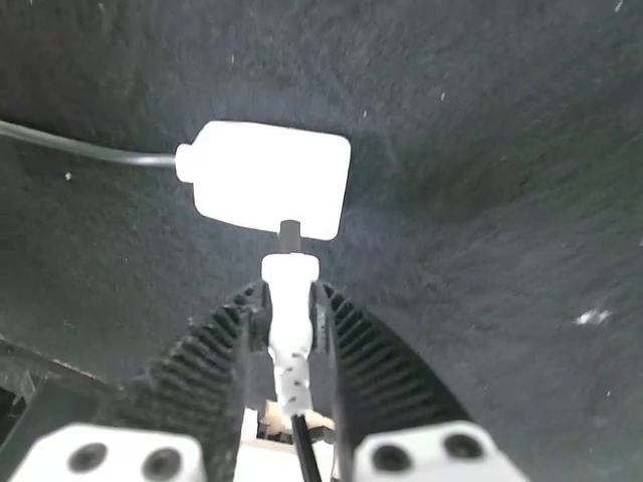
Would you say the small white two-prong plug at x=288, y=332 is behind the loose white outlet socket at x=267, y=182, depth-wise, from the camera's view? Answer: No
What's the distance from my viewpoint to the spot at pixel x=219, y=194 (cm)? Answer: About 14.8 cm
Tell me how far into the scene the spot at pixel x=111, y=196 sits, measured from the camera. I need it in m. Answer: About 0.174 m
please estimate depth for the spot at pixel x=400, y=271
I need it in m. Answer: About 0.184 m
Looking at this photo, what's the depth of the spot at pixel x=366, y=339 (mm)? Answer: About 103 mm
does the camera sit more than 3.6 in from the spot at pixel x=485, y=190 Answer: Yes
